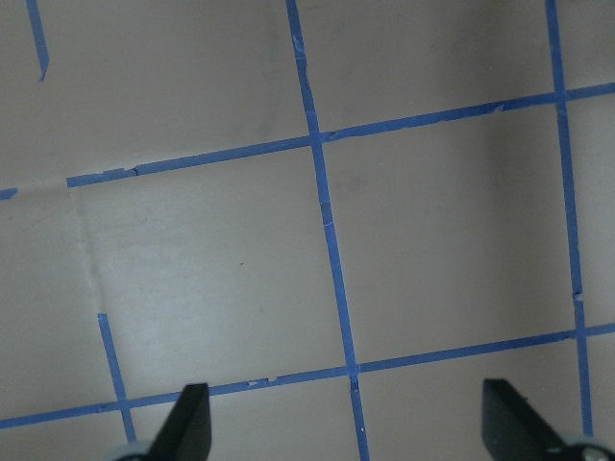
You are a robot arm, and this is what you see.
### Range to the spot at pixel (440, 40)? Tell me briefly.
About 42.0 centimetres.

### Give me the depth of the spot at pixel (12, 334). Tell me briefly.
Roughly 46.6 centimetres.

### How far away from the viewer does the spot at pixel (565, 243) sit? Tell me briefly.
Roughly 44.7 centimetres.

### depth from camera for the spot at pixel (218, 240)
Tell me briefly.
45.0 centimetres from the camera.

### In the actual world, the spot at pixel (440, 40) is how far from the spot at pixel (12, 334)? Tell me briefly.
approx 52.4 centimetres

### how far away is the spot at pixel (57, 237) from the camera in this shot
Tell me briefly.
45.1 centimetres from the camera.

